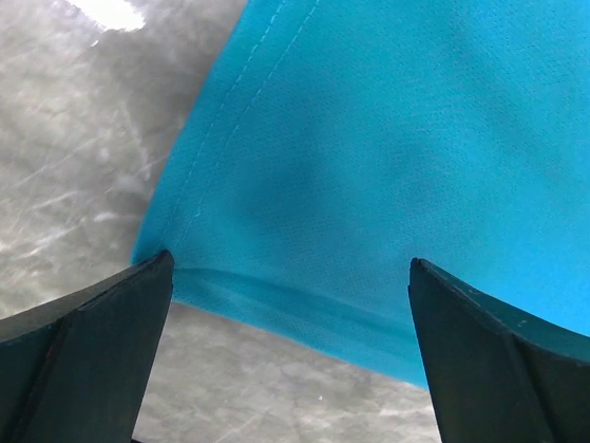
Question: Of the two, pixel (174, 298) and pixel (147, 321), which is closest to the camera?
Answer: pixel (147, 321)

Question: Of the two, pixel (480, 328) and pixel (519, 41), which is closest to the camera?
Answer: pixel (480, 328)

Question: Of the two, pixel (510, 152) and pixel (248, 26), which is closest to the camera?
Answer: pixel (248, 26)

Question: What distance separates pixel (443, 275) from the camera (millimeters)?
Answer: 122 mm

